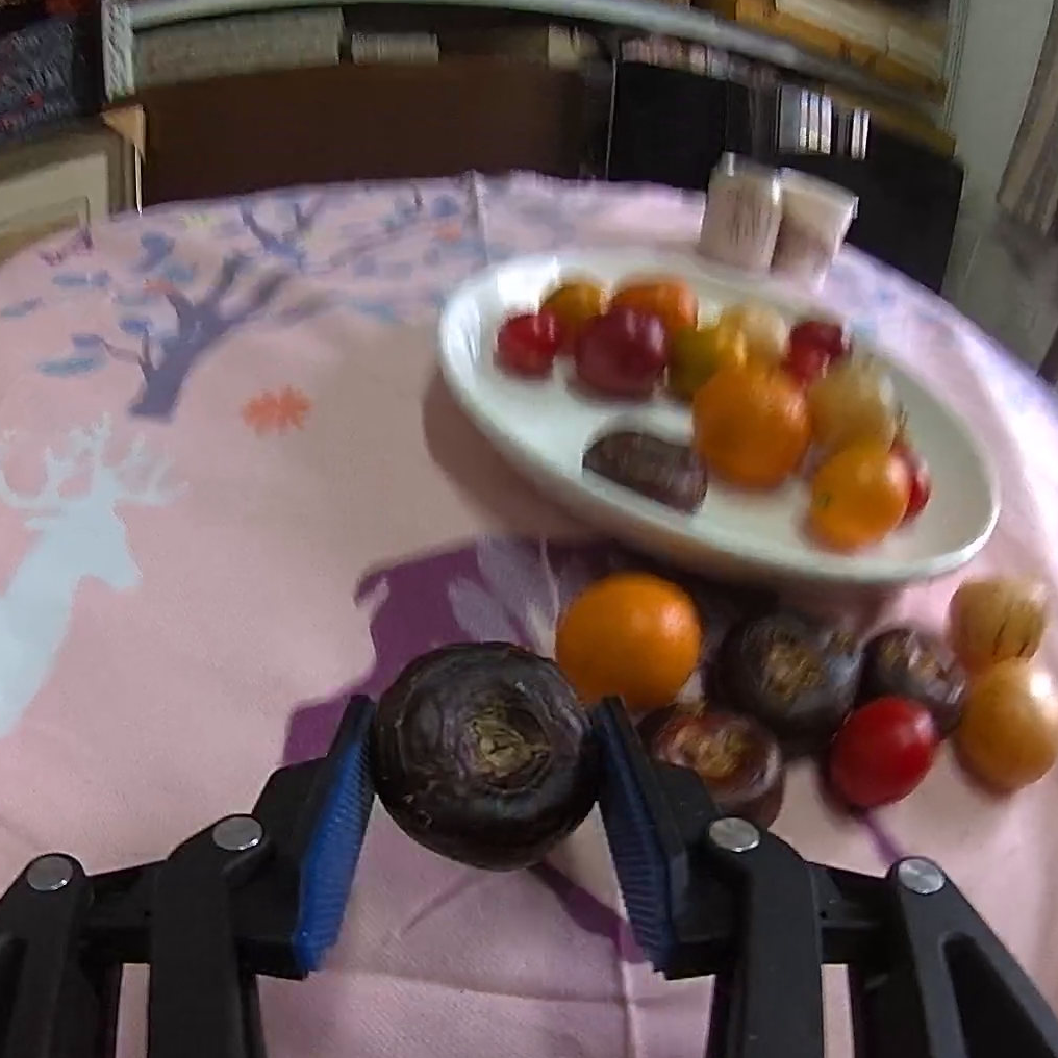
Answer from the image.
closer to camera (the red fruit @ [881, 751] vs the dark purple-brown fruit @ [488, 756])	dark purple-brown fruit
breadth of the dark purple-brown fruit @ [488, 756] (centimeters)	3.9
